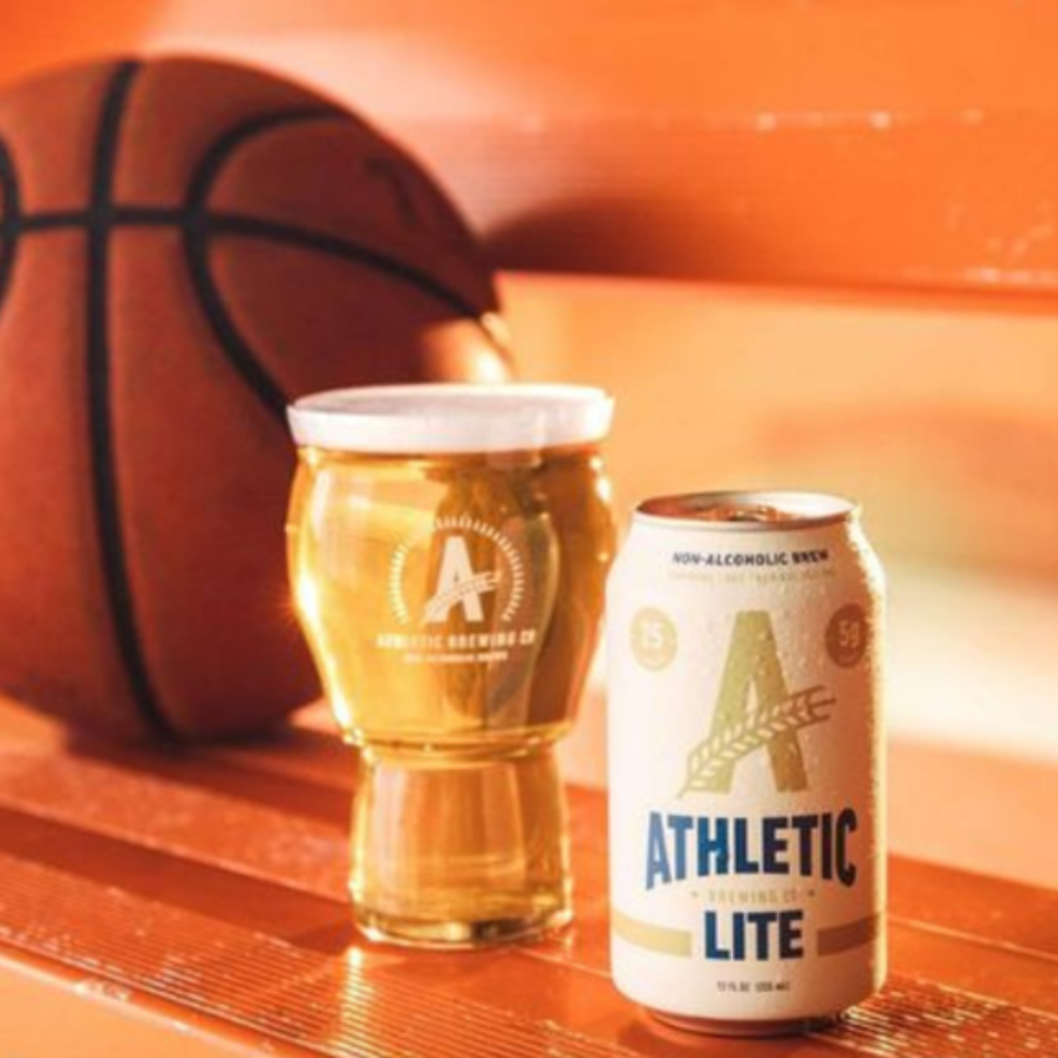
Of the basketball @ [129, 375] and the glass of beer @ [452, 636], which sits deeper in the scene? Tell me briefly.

The basketball is the farther one.

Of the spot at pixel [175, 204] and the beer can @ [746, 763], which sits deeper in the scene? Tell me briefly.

The spot at pixel [175, 204] is the farther one.

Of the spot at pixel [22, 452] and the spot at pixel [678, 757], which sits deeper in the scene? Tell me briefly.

The spot at pixel [22, 452] is the farther one.

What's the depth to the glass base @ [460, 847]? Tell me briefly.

Its depth is about 1.016m.

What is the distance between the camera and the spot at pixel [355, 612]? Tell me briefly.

Approximately 0.997m.

